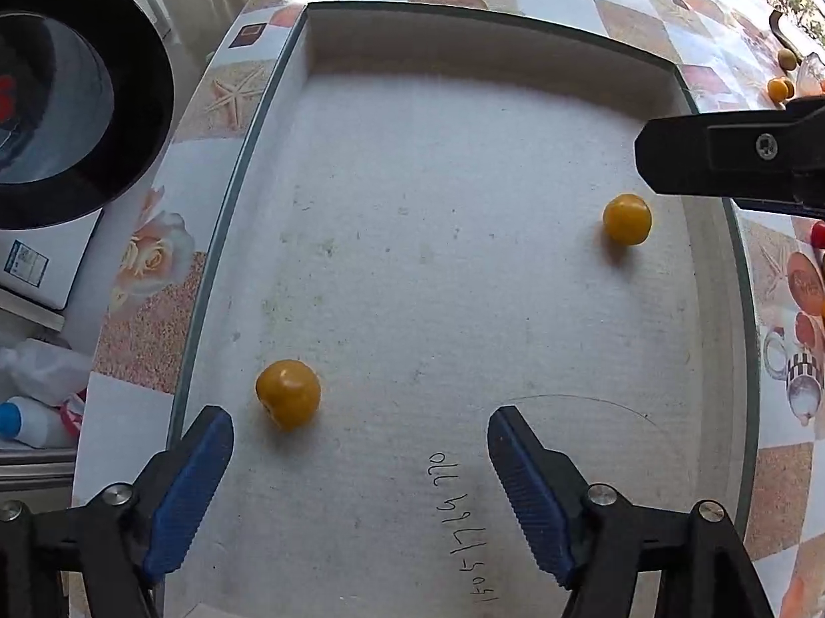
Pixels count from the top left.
**Question:** Find the depth of the yellow cherry tomato @ [290, 392].
(A) 5in
(B) 3in
**Answer:** (A)

**Question:** How far does the tray @ [431, 164] sit from the yellow cherry tomato @ [290, 392]?
(A) 3in
(B) 4in
**Answer:** (B)

